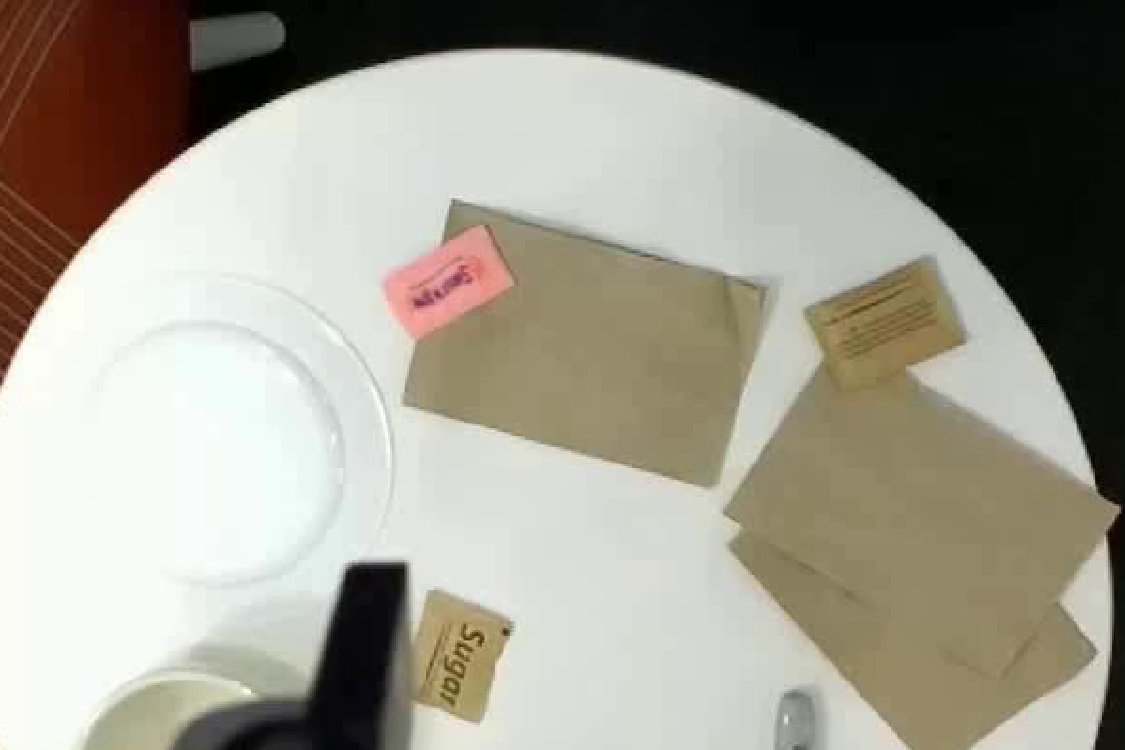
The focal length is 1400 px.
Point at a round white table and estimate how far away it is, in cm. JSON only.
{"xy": [608, 589], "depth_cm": 73.1}
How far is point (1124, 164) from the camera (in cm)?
141.5
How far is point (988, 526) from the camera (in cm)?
71.0
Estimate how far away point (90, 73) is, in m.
0.96
